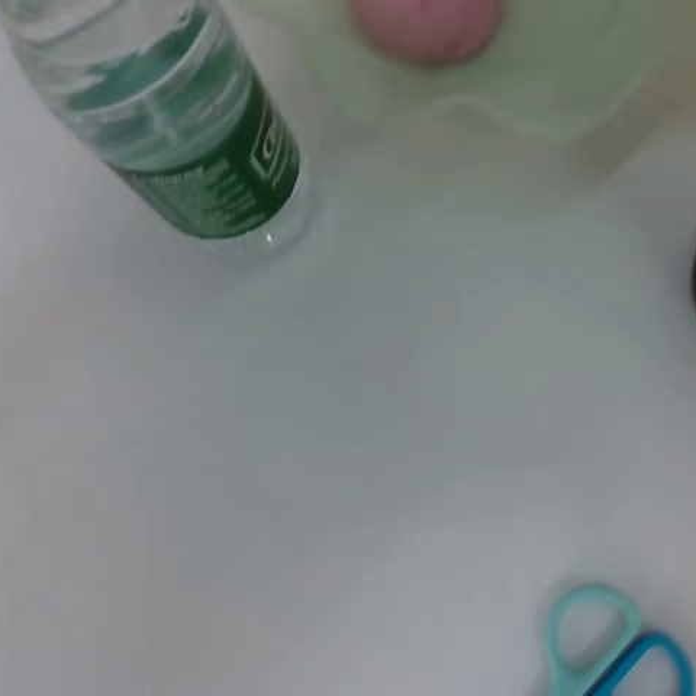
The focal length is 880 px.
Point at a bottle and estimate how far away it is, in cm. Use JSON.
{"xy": [181, 122], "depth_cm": 26.8}
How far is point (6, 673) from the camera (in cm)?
31.8
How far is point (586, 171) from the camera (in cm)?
34.9
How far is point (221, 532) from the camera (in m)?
0.322
